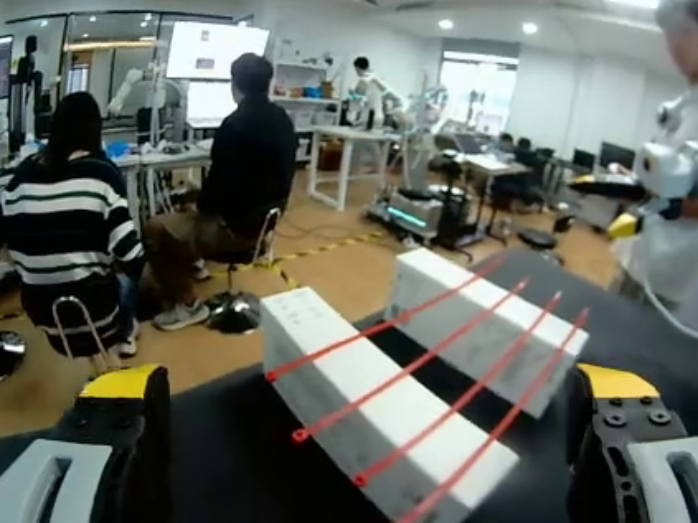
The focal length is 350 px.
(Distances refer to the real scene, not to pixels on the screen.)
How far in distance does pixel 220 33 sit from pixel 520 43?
454.5 centimetres

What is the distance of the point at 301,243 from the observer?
258.4 cm

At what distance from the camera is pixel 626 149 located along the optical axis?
10.121ft

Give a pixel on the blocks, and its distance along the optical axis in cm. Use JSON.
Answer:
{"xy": [382, 416], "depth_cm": 24.1}

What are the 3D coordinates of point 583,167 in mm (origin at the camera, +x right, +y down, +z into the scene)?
(2925, -1108, 3546)

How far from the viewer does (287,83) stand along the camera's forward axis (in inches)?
168.21

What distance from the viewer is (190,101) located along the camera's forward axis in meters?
1.830

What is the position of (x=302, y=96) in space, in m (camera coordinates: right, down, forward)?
(-0.663, -2.239, 4.386)

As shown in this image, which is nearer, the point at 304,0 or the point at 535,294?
the point at 535,294

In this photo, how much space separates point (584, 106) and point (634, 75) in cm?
91.1

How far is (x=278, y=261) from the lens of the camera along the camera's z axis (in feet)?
7.561

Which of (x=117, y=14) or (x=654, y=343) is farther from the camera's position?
(x=117, y=14)

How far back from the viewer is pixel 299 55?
416.7 cm

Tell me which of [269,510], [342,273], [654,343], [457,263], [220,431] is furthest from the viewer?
[457,263]

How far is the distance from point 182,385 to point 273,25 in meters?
4.477

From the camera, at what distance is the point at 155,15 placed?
381.5cm

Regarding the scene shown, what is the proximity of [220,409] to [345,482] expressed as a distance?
0.154 m

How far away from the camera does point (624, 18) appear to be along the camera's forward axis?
1996 millimetres
